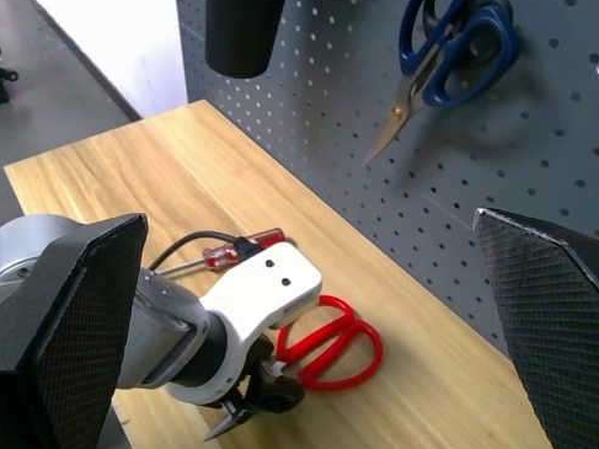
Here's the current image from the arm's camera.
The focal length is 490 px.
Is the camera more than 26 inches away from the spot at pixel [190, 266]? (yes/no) No.
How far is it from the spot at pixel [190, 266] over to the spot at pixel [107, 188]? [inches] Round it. 7 inches.
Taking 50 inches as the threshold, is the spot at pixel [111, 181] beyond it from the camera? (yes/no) No.
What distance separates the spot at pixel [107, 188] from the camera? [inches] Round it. 22 inches.
